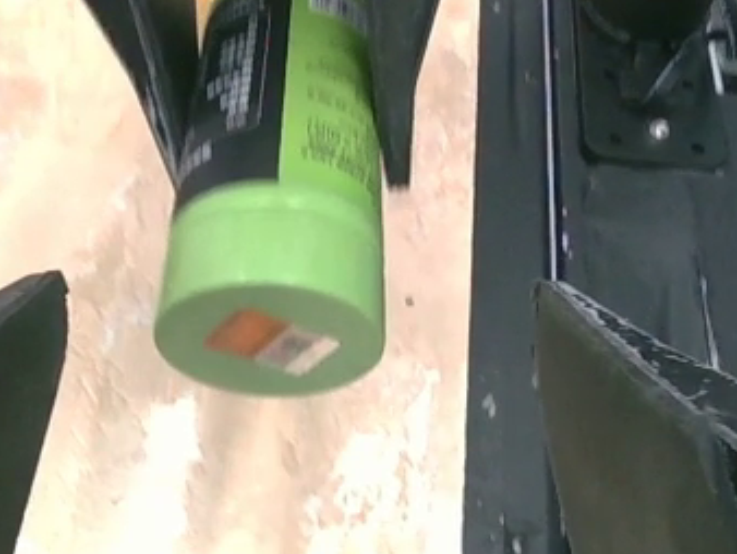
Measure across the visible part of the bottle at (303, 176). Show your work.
True size ~ 4.7 cm
Edges: (177, 176), (382, 176)
Size in the image = 382 - 177 = 205 px
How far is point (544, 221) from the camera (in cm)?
39.7
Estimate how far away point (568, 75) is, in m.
0.44
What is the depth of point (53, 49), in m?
0.44
